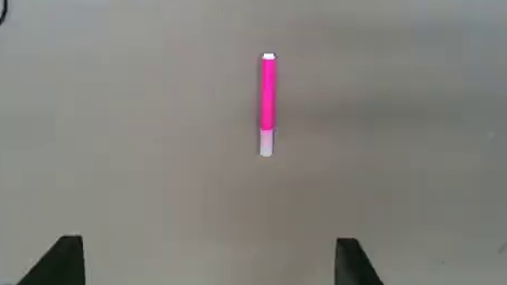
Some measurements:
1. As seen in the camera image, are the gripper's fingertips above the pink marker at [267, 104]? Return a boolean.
False
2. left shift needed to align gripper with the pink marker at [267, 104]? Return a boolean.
False
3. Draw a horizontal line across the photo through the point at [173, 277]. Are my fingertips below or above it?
Above
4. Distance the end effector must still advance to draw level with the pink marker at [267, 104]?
15.4 inches
